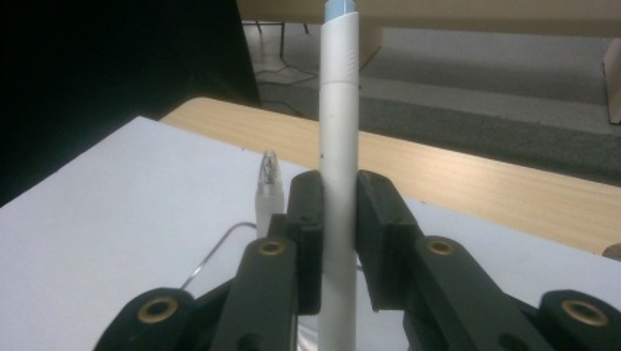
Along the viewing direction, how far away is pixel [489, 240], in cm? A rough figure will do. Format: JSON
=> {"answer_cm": 24}
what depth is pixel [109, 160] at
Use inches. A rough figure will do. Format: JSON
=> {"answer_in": 15}
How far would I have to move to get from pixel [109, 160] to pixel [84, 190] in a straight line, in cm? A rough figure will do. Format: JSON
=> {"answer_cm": 5}
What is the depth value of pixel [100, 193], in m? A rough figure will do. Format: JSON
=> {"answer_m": 0.34}
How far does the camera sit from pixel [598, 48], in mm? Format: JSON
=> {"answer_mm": 1749}
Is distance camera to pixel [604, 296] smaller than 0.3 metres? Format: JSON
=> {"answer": true}
